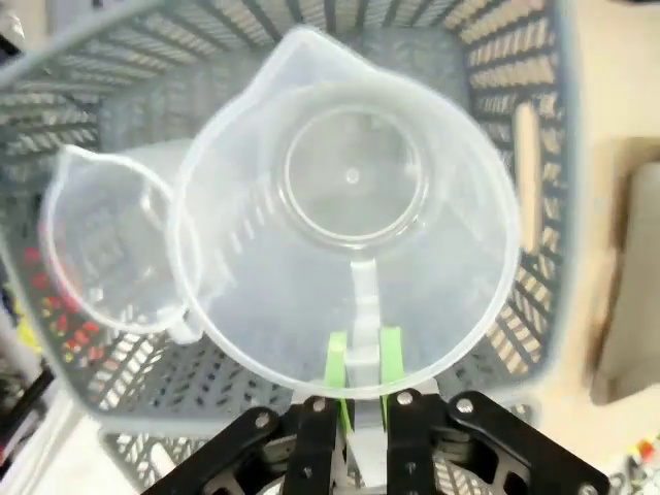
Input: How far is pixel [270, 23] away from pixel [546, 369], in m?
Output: Around 0.248 m, point to point.
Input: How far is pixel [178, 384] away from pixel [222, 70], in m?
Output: Around 0.218 m, point to point.
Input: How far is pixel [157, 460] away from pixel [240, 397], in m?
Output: Around 0.153 m, point to point.
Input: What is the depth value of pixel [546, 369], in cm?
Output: 17.7 cm or so.
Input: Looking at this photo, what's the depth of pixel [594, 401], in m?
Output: That's 0.316 m.
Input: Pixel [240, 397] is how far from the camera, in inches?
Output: Around 8.3 in.
